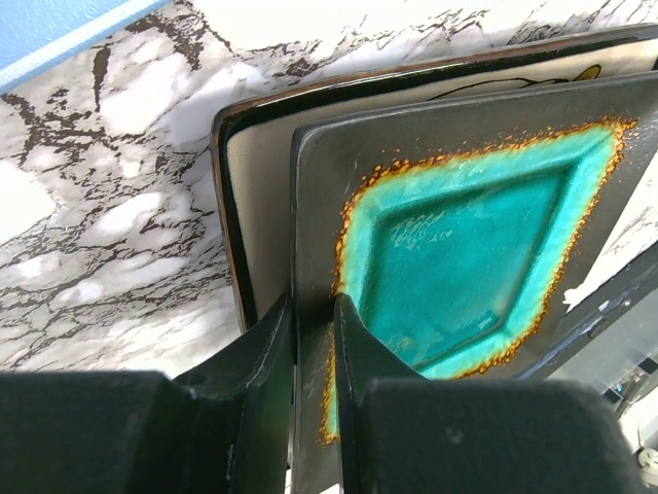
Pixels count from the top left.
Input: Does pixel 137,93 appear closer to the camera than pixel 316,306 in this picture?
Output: yes
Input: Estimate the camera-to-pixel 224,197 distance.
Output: 11.0 centimetres
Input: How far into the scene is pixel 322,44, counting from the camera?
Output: 12.2 centimetres
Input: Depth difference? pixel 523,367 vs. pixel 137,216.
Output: 18.2 centimetres
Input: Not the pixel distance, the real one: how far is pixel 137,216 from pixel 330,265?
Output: 6.3 centimetres
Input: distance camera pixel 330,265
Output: 13.7 centimetres
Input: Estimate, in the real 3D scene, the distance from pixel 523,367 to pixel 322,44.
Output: 28.0 centimetres
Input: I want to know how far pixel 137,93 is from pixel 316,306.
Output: 8.4 centimetres
